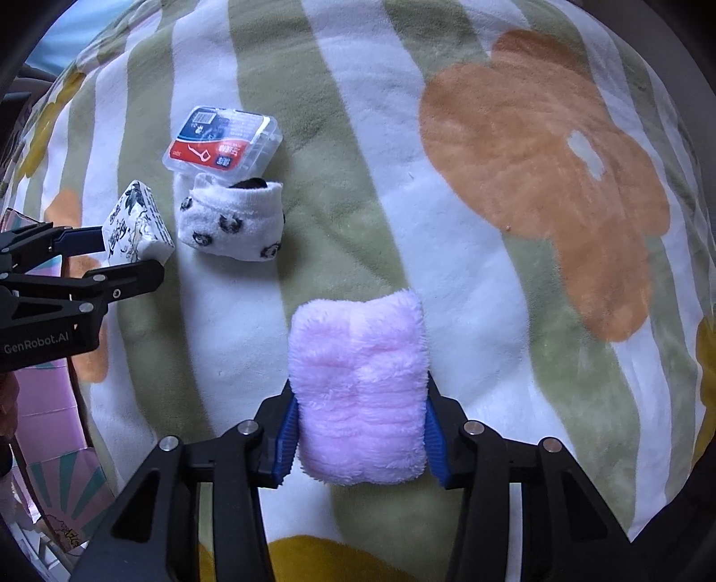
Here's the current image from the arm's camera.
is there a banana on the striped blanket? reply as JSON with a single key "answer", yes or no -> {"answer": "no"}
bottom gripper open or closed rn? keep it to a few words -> closed on an object
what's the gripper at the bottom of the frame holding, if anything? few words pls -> a fluffy pale pink item
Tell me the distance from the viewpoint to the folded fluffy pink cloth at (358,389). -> 9 centimetres
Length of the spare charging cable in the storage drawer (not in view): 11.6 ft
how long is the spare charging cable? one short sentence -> The spare charging cable is 11.6 ft long.
